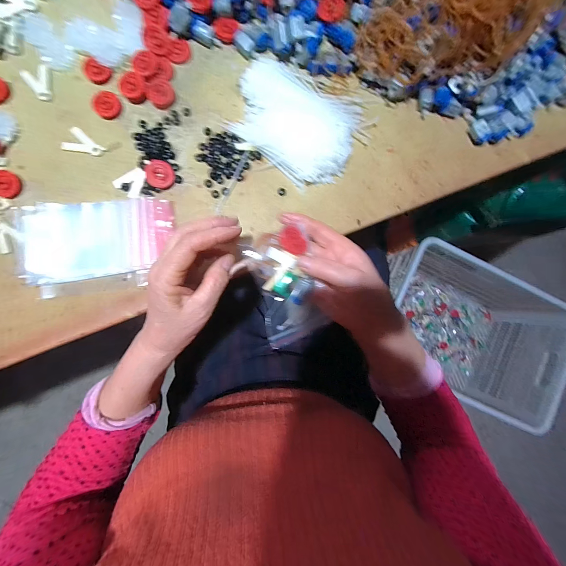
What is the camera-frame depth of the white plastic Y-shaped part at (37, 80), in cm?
31.2
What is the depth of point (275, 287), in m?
0.239
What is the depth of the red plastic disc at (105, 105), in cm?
31.7
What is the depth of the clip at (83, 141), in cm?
31.1
